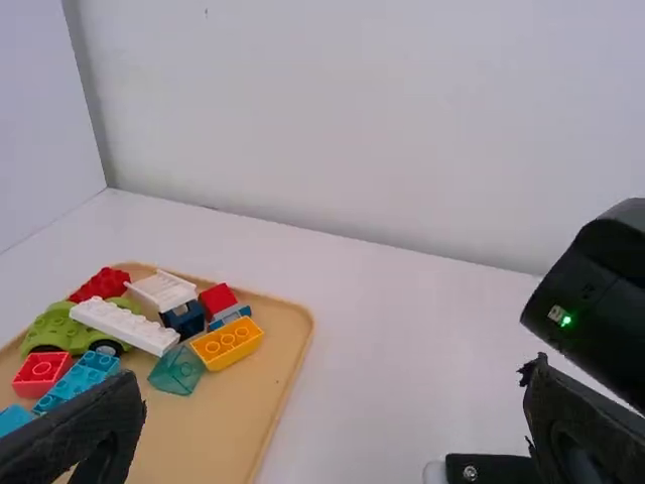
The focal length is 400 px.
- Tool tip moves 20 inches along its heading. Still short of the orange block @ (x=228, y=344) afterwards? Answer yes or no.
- no
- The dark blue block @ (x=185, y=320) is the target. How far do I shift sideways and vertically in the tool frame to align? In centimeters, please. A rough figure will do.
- 15 centimeters left; 17 centimeters down
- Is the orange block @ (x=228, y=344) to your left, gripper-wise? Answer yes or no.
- yes
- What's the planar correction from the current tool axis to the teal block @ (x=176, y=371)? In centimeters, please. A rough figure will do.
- 14 centimeters left; 19 centimeters down
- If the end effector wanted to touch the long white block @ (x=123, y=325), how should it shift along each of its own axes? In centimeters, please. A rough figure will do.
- 20 centimeters left; 16 centimeters down; 23 centimeters forward
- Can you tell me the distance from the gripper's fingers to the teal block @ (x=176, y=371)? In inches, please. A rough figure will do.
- 12 inches
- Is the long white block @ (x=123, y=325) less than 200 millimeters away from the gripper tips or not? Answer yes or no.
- no
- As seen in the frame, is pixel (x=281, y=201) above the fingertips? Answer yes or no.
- yes
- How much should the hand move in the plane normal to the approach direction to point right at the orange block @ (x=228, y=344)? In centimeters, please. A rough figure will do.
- 10 centimeters left; 18 centimeters down
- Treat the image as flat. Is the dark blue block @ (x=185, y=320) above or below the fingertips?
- above
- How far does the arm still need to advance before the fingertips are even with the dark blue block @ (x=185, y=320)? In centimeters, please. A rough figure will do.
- 25 centimeters
